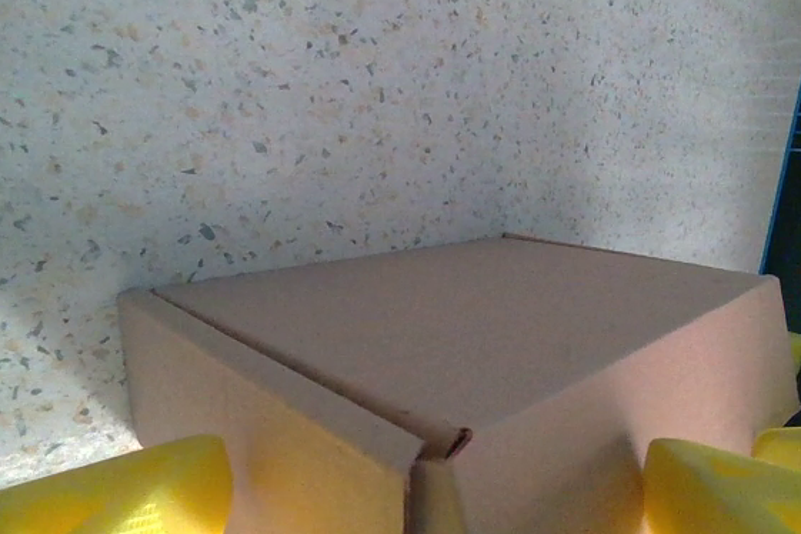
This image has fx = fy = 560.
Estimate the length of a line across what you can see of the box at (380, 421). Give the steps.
True size ≈ 17.1 cm
Endpoints: (134, 421), (784, 421)
Apparent size = 784 − 134 = 650 px
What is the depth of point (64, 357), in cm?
12.5
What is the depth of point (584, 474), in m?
0.084
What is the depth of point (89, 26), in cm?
11.5
